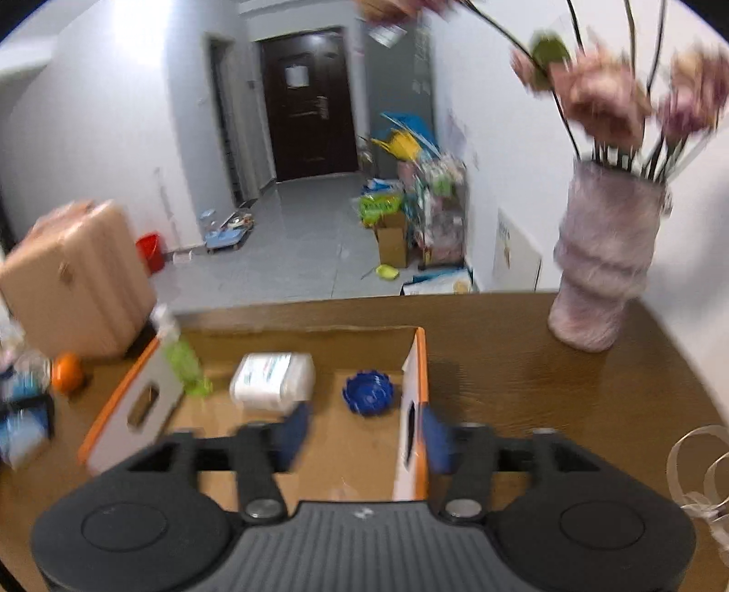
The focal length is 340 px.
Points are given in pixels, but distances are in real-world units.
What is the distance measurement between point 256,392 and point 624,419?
1.373 ft

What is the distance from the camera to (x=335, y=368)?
39.3 centimetres

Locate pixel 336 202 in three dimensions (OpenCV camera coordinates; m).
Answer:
(-0.288, -0.970, 3.419)

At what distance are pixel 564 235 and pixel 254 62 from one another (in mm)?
4808

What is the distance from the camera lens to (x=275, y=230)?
296.0cm

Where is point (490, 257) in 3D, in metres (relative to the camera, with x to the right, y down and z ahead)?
(0.583, -0.187, 1.496)

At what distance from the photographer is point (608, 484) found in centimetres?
5.4

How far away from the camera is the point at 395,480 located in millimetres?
277

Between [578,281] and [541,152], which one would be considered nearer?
[578,281]

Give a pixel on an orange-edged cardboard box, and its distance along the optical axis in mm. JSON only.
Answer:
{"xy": [422, 365], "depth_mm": 306}

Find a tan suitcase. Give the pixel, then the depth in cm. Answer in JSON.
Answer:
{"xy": [77, 282], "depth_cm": 36.0}

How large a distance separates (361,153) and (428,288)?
3248 millimetres

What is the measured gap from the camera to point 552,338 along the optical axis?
16.47 inches

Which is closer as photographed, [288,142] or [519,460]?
[519,460]

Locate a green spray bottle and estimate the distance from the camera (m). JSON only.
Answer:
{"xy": [182, 360], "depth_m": 0.354}

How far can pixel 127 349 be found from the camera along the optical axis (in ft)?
1.560

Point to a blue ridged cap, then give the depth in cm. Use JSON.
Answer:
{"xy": [368, 393], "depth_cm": 34.6}

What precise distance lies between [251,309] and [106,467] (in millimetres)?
341

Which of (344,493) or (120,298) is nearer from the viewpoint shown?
(344,493)

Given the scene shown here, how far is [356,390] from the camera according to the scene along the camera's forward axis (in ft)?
1.152

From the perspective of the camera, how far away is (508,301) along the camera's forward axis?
1.636 feet

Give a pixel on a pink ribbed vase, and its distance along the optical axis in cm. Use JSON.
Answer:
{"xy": [603, 269], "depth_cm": 31.9}
